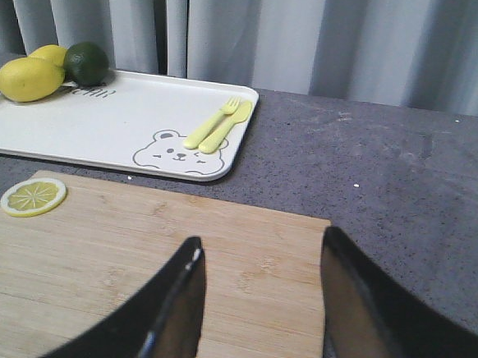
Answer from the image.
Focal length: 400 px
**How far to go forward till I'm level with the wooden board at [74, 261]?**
approx. 194 mm

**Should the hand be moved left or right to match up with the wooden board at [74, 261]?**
left

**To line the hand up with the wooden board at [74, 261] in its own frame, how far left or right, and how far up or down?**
left 162 mm, down 139 mm

